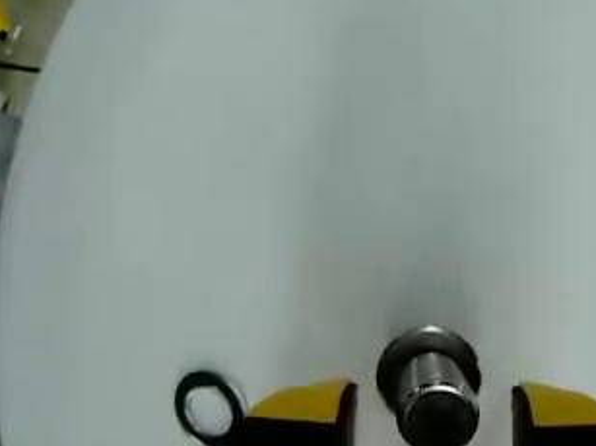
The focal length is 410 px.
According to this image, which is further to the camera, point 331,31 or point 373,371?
point 331,31

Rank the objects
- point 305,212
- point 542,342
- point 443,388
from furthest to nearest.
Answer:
point 305,212 → point 542,342 → point 443,388

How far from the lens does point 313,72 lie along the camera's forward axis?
0.176m

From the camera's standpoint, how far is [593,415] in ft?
0.224

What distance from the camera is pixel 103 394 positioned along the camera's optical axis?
178 millimetres

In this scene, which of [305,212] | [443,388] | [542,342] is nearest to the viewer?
[443,388]

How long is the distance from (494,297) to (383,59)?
0.365 ft

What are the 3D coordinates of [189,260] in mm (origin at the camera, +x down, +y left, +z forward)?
(16, 48, 175)

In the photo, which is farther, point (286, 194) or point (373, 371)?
point (286, 194)

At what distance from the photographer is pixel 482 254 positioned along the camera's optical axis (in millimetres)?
142

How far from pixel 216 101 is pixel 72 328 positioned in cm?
13.7

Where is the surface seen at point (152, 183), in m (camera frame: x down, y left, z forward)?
(-0.018, 0.071, 0.189)

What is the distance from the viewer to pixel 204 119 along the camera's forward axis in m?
0.188

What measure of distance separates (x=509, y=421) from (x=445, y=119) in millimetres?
123

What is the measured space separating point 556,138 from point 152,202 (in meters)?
0.181

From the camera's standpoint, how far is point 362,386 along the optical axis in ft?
0.478

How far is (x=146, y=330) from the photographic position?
0.577 feet

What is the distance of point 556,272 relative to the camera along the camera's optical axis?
0.132 m

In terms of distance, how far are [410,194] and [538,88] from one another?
0.074 m

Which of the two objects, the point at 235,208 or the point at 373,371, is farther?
the point at 235,208

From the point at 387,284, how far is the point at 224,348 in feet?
0.236

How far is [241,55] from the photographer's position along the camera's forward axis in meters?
0.190

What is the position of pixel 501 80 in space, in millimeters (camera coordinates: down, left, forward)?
(-61, -84, 152)
